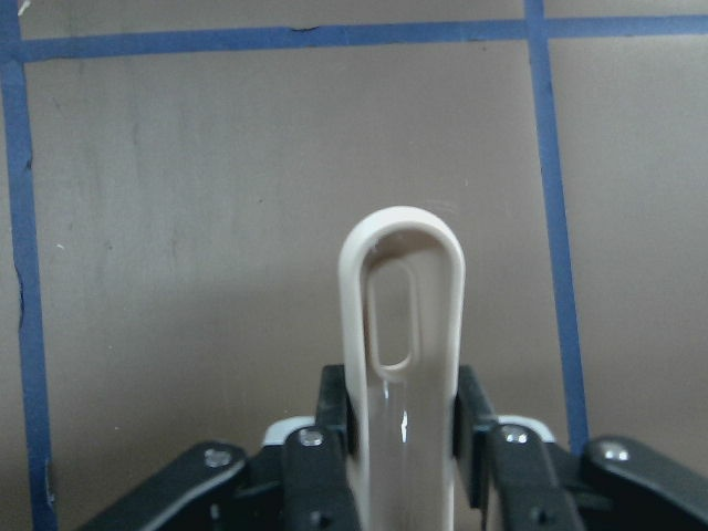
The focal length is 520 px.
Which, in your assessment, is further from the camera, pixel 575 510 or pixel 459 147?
pixel 459 147

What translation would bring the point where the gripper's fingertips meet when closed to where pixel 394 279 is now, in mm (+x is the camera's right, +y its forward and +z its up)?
(3, 73, 32)

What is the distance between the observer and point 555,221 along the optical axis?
0.243 m

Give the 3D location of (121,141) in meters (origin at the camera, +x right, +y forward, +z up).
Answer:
(-0.106, 0.226, 0.054)

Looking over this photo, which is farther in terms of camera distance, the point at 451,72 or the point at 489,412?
the point at 451,72

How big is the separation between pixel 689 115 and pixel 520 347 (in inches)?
5.61

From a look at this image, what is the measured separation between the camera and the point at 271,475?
105 millimetres

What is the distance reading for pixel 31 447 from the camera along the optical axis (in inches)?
8.54

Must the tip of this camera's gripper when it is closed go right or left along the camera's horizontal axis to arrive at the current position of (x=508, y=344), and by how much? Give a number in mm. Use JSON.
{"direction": "right", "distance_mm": 56}

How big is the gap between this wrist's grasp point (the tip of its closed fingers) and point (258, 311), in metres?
0.092

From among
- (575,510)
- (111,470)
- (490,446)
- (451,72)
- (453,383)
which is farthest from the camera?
(451,72)

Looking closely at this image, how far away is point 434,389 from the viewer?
146 millimetres

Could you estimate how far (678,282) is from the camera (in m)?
0.248

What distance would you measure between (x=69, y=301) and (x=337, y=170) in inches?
5.09

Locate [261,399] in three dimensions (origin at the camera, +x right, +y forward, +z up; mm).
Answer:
(-44, 227, -60)

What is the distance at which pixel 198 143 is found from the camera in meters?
0.229

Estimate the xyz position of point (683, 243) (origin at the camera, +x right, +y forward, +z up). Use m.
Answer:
(0.155, 0.249, 0.010)

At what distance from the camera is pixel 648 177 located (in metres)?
0.249

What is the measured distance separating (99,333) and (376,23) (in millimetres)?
186

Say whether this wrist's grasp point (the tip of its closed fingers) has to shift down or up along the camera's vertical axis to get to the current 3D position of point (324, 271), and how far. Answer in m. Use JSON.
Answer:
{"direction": "up", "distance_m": 0.035}

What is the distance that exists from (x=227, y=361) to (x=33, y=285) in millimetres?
88

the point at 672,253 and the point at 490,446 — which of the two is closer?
the point at 490,446

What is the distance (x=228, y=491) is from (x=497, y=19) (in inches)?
9.23

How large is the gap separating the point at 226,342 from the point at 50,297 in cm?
7.7

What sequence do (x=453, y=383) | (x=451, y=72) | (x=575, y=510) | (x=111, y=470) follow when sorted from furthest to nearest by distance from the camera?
(x=451, y=72) → (x=111, y=470) → (x=453, y=383) → (x=575, y=510)

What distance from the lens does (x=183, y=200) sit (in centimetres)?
22.7

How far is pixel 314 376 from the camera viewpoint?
23.0 cm
